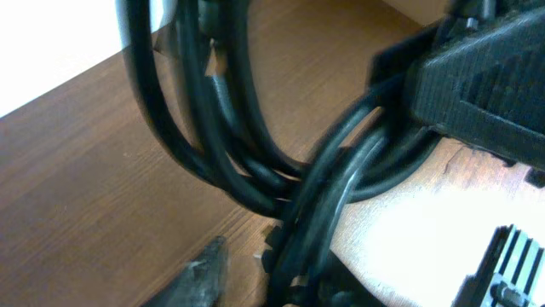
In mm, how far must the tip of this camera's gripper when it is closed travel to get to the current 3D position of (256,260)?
332

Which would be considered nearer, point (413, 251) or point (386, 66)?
point (386, 66)

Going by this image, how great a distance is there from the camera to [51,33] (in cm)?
43.1

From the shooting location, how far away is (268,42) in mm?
600

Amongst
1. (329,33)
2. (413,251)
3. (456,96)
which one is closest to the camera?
(456,96)

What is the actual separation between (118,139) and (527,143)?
1.663ft

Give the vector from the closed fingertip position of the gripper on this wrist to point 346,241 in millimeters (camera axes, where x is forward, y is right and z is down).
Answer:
(336, 115, 103)

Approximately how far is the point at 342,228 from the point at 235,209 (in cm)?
17.3

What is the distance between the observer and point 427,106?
2.92 inches

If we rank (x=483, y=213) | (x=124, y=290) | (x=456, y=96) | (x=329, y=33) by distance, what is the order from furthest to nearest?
1. (x=329, y=33)
2. (x=483, y=213)
3. (x=124, y=290)
4. (x=456, y=96)

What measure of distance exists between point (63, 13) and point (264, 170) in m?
0.519

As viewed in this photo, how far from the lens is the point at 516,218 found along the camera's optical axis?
485mm

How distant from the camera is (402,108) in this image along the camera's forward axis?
0.078m

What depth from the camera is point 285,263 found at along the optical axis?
0.083 m

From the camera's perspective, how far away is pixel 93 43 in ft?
1.613

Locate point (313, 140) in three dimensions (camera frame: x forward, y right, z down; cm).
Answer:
(50.4, 7.4, -2.5)

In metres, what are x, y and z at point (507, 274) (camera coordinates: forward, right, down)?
(0.425, 0.363, 0.186)

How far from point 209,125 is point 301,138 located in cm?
42.6

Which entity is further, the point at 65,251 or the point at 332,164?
the point at 65,251

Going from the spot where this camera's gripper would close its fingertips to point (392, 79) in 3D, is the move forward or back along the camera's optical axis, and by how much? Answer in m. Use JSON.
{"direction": "back", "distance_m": 0.018}

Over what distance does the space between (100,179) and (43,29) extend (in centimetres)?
24.6

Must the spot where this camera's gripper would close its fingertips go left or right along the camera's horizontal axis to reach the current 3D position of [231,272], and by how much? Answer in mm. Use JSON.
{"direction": "left", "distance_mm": 59}

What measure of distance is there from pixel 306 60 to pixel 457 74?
548 mm

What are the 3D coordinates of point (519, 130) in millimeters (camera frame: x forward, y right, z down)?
(82, 74, -7)

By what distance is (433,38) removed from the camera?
0.078 m

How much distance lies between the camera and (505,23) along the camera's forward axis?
0.235 feet

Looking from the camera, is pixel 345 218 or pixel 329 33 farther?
pixel 329 33
